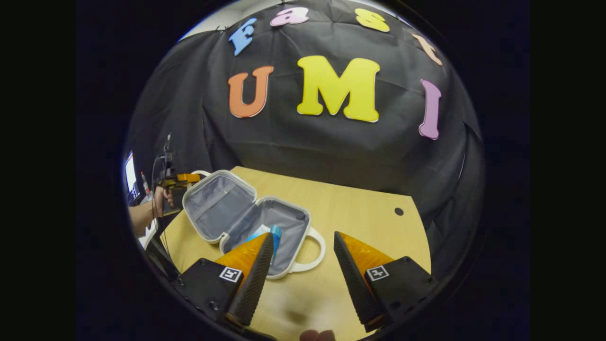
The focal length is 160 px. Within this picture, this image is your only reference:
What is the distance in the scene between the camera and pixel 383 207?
60.4cm

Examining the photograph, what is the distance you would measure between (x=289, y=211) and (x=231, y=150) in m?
0.541

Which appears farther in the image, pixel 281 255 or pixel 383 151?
pixel 383 151

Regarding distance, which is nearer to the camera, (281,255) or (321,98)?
(281,255)

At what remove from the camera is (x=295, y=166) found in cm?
80.2

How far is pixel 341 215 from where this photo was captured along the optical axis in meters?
0.578

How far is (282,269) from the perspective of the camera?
1.139ft

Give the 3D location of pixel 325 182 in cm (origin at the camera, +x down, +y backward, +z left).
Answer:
(-1.8, -80.1, -12.8)

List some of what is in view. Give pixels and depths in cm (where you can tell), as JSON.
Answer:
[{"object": "small white suitcase", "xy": [222, 244]}, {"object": "light wooden table", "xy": [360, 213], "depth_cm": 58.3}, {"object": "blue cap", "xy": [276, 230]}]

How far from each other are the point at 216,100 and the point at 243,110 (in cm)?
17.6

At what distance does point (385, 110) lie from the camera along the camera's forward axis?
500 millimetres

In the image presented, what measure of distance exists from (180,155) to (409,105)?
4.049ft

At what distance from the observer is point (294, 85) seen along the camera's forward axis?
0.572m

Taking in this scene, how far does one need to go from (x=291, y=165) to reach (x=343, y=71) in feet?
1.914

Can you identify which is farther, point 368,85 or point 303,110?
point 303,110

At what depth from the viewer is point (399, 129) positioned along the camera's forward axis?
515mm

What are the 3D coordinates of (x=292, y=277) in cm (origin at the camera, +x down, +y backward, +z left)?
(29.1, -35.8, 2.3)

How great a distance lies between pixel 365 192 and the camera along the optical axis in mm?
701
